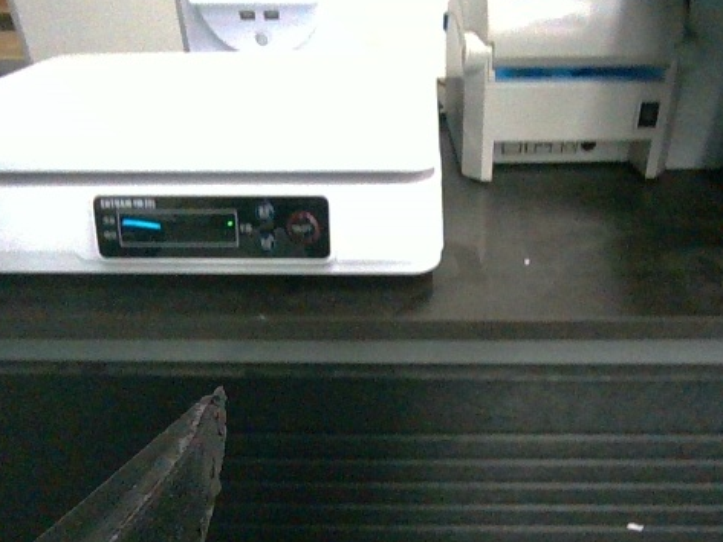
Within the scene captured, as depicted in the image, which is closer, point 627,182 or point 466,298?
point 466,298

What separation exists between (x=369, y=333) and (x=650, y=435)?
191mm

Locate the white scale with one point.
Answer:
[175, 136]

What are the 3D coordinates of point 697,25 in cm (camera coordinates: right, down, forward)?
(25.7, -18.9, 45.2)

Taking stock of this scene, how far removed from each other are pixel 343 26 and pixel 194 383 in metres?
0.422

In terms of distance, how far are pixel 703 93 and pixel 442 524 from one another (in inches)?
15.36

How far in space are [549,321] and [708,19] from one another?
0.292 metres

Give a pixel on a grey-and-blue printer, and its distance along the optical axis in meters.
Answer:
(570, 63), 0.465 meters

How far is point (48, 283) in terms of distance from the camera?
398mm

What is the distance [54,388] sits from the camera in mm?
382

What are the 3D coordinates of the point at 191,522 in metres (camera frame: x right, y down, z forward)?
(-0.024, 0.036, 0.090)

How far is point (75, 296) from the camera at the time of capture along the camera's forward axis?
0.383 m

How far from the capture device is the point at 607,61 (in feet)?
1.515

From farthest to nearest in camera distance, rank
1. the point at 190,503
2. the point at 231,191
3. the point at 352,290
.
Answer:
the point at 352,290 > the point at 231,191 > the point at 190,503

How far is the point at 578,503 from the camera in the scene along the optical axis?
1.318 feet

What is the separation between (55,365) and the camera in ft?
1.240

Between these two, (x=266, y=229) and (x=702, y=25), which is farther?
(x=702, y=25)

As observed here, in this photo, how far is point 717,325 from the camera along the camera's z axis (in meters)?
0.335

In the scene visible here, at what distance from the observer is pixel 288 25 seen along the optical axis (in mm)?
627
